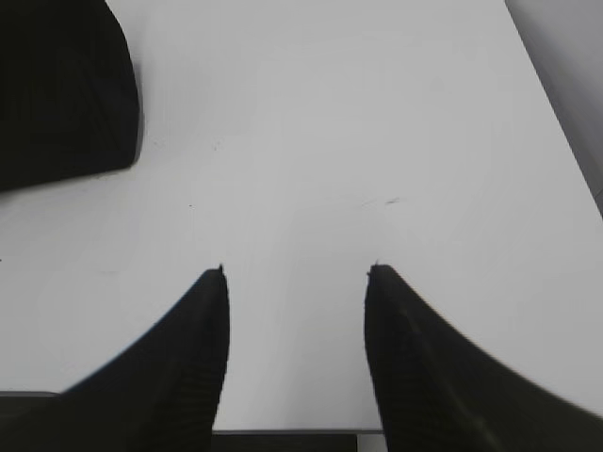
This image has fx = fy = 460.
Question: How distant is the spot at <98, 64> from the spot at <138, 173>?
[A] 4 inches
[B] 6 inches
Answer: [A] 4 inches

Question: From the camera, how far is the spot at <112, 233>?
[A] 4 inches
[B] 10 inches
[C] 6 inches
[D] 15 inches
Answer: [D] 15 inches

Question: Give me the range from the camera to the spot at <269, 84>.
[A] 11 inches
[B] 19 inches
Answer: [B] 19 inches

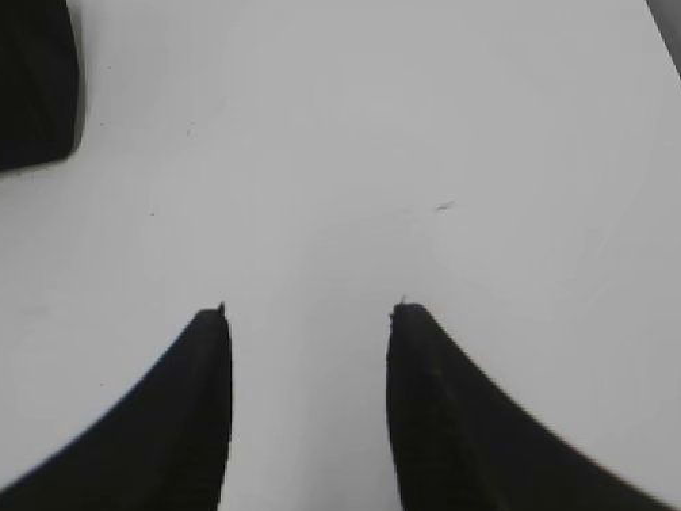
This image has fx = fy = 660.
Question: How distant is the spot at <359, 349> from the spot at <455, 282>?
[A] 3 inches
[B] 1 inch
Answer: [A] 3 inches

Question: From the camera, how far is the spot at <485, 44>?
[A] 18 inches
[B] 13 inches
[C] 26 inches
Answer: [A] 18 inches

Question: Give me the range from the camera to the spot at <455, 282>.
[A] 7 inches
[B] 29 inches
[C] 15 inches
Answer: [C] 15 inches

